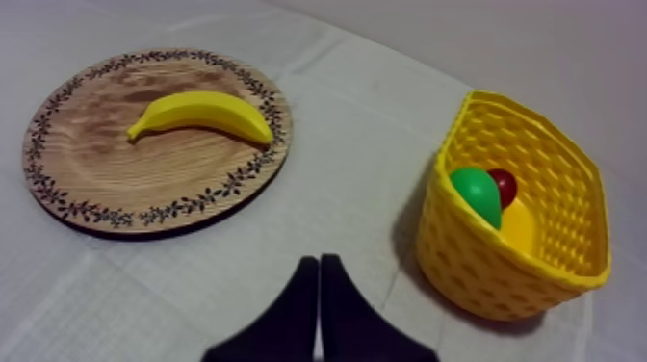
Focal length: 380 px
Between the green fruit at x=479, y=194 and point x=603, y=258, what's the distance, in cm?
13.1 cm.
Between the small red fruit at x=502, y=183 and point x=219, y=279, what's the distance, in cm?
29.4 cm.
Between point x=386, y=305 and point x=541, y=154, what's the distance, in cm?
25.4 cm.
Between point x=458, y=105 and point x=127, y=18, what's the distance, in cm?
55.6 cm.
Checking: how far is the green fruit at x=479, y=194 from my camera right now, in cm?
32.9 cm.
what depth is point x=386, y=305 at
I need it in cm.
29.1 cm.
